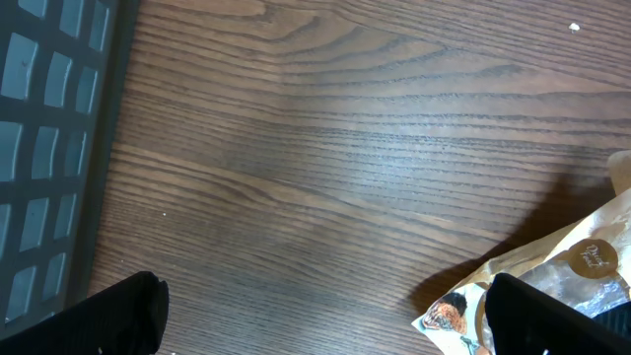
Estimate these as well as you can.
Measured from the camera, the brown packet is 7.8 in away.
To line up with the brown packet, the gripper must shift right.
